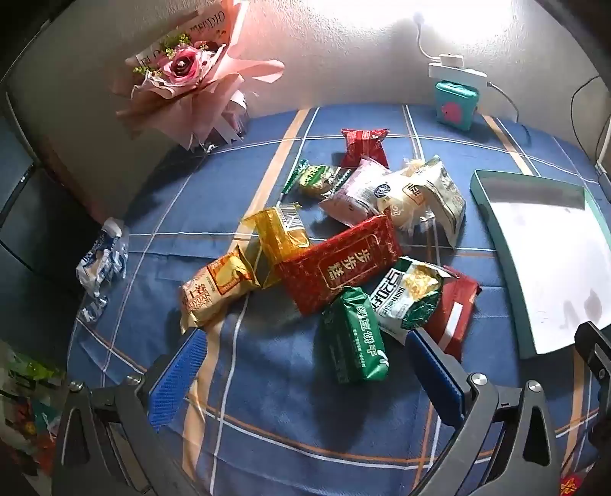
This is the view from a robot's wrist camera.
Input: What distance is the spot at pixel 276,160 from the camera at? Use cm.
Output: ~37.1 centimetres
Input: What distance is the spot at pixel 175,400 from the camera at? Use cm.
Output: ~7.0 centimetres
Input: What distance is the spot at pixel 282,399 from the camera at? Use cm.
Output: ~18.5 centimetres
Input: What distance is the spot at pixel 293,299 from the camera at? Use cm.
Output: ~22.0 centimetres
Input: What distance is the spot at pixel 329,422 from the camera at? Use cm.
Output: ~16.6 centimetres
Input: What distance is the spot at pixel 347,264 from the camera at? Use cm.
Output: ~21.3 centimetres
